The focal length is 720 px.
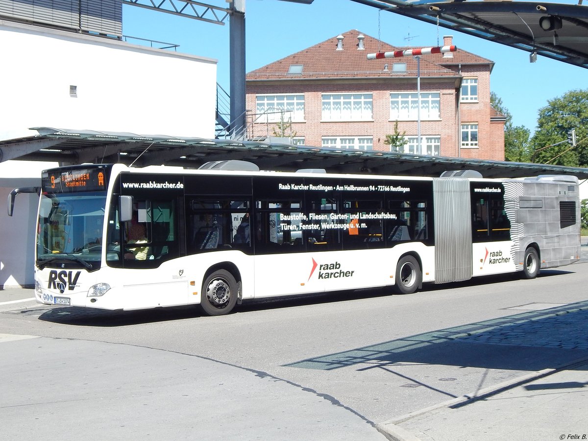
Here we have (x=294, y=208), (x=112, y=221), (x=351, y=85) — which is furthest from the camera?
(x=351, y=85)

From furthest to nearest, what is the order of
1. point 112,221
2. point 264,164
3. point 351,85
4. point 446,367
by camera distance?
point 351,85
point 264,164
point 112,221
point 446,367

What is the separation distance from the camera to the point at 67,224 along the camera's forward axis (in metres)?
13.3

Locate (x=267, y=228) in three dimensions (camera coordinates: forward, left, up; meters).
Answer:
(15.34, 0.57, -0.16)

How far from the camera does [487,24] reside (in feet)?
30.1

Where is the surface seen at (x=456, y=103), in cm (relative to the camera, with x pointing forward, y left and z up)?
(6088, -1375, 989)

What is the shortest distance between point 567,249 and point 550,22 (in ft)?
57.6

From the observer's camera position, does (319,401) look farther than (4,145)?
No

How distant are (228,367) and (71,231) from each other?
223 inches

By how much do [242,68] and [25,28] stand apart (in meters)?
8.55

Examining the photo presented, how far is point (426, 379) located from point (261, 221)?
7.64 metres

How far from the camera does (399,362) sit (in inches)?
361

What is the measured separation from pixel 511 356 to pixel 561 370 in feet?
3.94

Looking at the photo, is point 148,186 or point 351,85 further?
point 351,85

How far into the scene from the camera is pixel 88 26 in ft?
84.6

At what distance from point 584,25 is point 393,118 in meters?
51.9

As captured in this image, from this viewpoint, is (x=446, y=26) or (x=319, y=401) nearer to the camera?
(x=319, y=401)

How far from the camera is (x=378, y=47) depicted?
65.7m

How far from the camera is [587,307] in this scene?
14.2 meters

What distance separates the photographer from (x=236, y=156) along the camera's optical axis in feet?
64.8

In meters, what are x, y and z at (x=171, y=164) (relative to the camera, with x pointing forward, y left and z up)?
(20.47, 3.49, 1.58)

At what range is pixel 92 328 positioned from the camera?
42.6ft

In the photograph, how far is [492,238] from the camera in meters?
21.1
